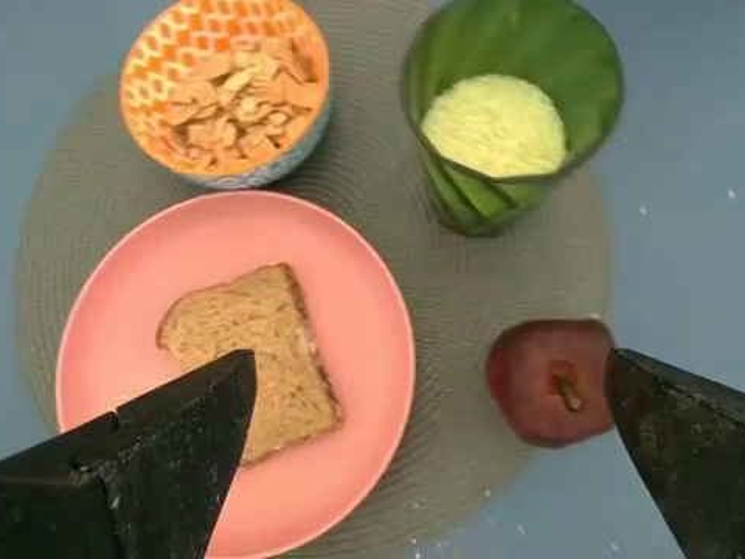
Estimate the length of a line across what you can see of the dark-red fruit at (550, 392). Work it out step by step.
True size ~ 5.5 cm
Edges: (550, 320), (550, 446)
Size in the image = 446 - 320 = 126 px
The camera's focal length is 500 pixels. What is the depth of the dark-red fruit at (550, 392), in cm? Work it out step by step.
Depth = focal length * true size / size in the image = 500 * 5.5 / 126 = 21.8 cm
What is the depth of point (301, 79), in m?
0.295
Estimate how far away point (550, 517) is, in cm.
26.8
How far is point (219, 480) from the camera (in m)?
0.089
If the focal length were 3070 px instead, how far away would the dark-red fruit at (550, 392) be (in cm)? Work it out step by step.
Depth = focal length * true size / size in the image = 3070 * 5.5 / 126 = 134.0 cm
